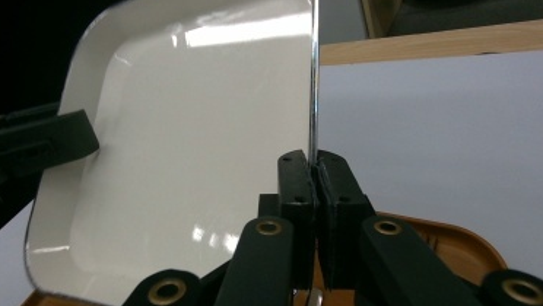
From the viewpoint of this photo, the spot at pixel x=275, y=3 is 0.180 metres away.
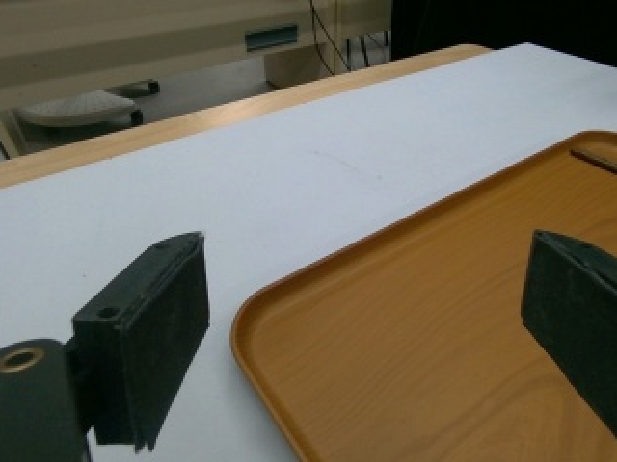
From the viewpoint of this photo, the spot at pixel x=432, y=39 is 1.349 metres away.
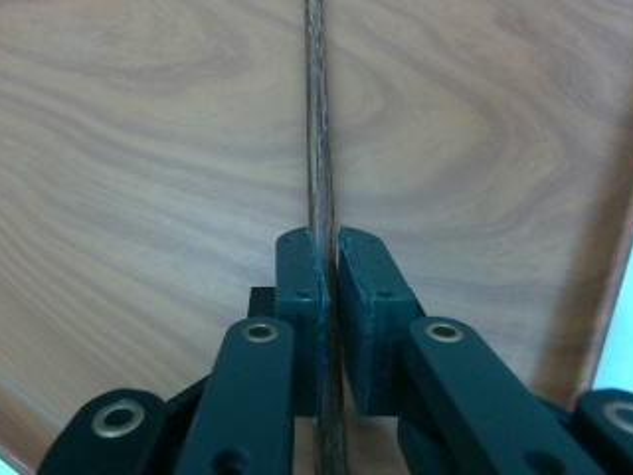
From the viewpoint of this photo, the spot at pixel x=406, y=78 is 0.145 metres away.
